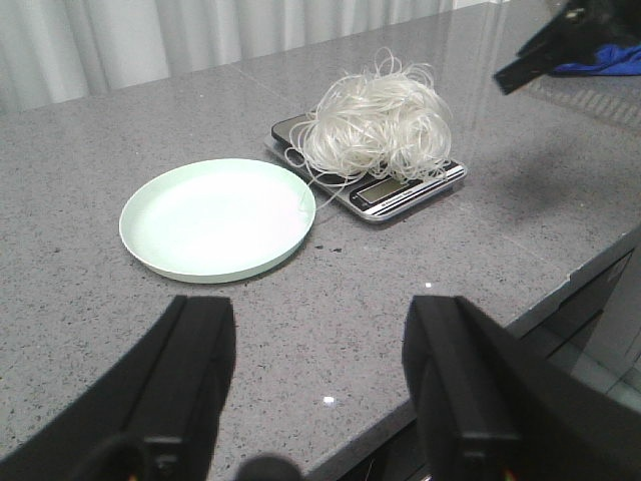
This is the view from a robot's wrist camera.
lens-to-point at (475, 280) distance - 42.4 centimetres
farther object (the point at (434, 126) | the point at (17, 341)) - the point at (434, 126)
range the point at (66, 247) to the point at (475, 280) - 37.0 centimetres
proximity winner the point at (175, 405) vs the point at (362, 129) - the point at (175, 405)
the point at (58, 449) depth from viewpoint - 6.6 centimetres
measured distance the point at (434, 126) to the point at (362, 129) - 7.1 centimetres
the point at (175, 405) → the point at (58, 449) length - 1.7 centimetres
